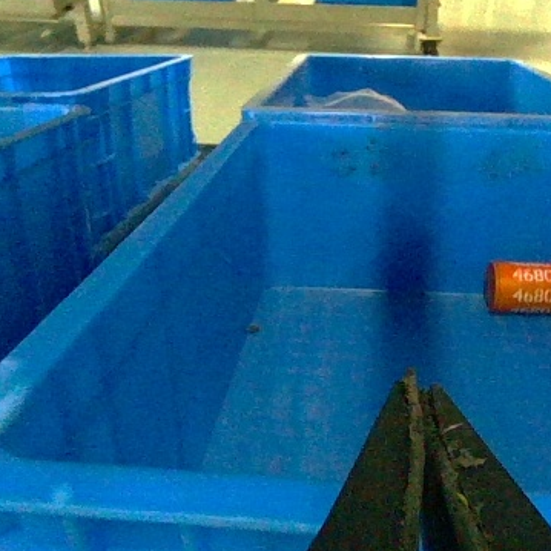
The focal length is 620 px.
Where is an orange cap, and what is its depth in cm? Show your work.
Pixel: (534, 287)
Endpoints: (537, 313), (538, 262)
Apparent size = √((538 - 537)² + (313 - 262)²) = 51 px
Actual size ≈ 4.3 cm
Distance = focal length · actual size / apparent size = 620 · 4.3 / 51 = 52.3 cm
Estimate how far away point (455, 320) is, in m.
0.528
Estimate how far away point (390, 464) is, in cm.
7.7
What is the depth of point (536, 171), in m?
0.523
